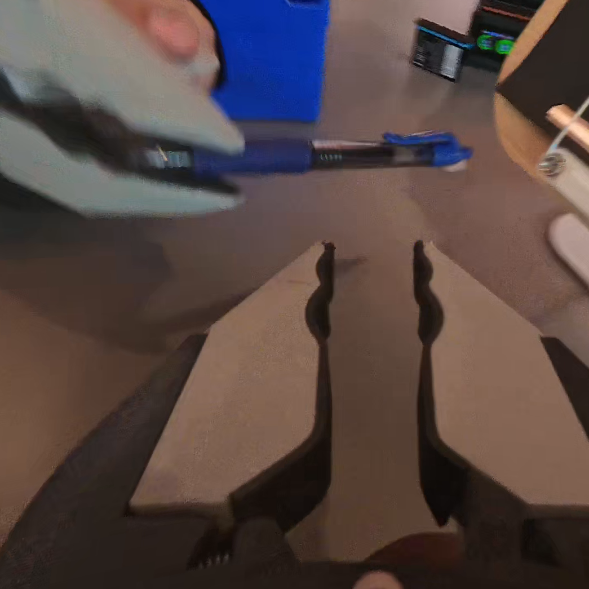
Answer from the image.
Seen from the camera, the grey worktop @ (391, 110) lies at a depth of 386 mm.
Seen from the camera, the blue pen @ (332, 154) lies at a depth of 153 mm.
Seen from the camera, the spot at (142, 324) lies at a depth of 271 mm.
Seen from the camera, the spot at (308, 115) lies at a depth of 369 mm.
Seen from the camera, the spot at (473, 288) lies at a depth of 103 mm.
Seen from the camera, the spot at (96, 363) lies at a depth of 260 mm.
